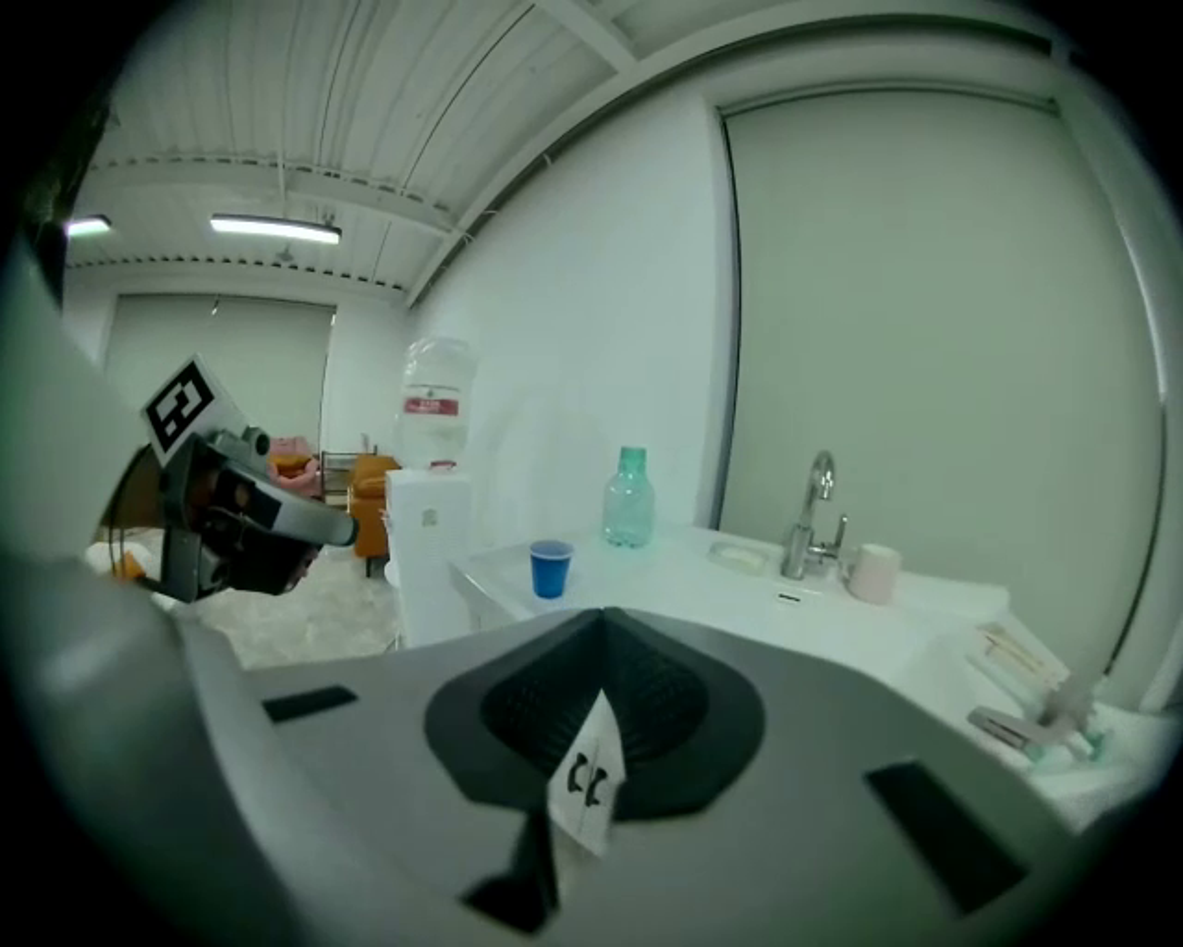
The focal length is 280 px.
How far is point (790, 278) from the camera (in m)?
0.610
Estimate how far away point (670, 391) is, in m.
0.728
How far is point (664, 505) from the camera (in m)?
0.743
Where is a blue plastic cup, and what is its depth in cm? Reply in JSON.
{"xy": [548, 553], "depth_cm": 40.6}
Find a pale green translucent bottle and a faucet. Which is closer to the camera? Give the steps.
Pale green translucent bottle: pixel (631, 504), depth ≈ 63.9 cm
Faucet: pixel (803, 550), depth ≈ 45.7 cm
Depths: 45.7 < 63.9
Answer: faucet
